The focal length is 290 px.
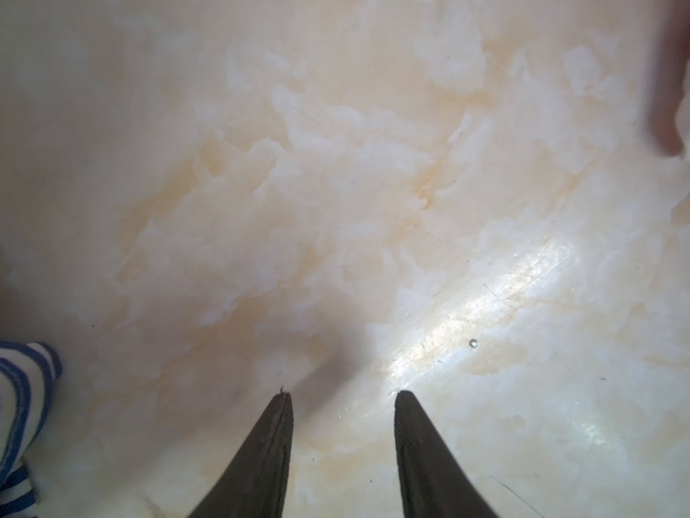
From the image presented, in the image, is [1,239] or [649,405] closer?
[1,239]

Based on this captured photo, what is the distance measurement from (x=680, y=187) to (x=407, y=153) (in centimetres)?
11.7

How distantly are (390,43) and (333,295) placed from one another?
0.304 feet

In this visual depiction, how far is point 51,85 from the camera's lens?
9.9 centimetres

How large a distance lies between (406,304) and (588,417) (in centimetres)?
9.6

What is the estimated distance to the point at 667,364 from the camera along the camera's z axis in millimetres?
132

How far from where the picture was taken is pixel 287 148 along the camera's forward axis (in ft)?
0.356

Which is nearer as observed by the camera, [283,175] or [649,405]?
[283,175]

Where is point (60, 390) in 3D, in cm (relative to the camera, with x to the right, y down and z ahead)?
(-11.1, 4.8, 11.1)

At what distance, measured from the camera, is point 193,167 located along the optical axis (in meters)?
0.107

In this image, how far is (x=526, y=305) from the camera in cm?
12.4

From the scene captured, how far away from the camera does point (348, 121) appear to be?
0.109 metres

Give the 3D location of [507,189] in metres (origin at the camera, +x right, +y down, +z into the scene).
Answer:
(0.065, -0.026, 0.118)

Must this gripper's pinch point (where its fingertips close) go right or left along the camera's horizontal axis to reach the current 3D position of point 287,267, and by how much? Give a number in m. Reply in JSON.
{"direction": "left", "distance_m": 0.020}

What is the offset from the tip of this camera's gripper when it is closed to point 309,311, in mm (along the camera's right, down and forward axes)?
(-11, -29, 21)

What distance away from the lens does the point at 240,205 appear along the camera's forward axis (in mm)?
109

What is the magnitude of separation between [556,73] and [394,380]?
0.431ft

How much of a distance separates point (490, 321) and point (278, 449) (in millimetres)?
93

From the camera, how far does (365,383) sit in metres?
0.121

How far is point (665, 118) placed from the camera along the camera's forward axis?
0.120m

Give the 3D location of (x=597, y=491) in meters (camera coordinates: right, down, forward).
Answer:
(0.114, 0.098, 0.137)

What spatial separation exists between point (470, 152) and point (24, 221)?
0.560 feet

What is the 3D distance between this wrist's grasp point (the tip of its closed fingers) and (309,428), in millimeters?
33

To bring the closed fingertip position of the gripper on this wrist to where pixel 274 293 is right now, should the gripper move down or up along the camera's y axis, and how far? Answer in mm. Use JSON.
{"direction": "up", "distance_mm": 36}
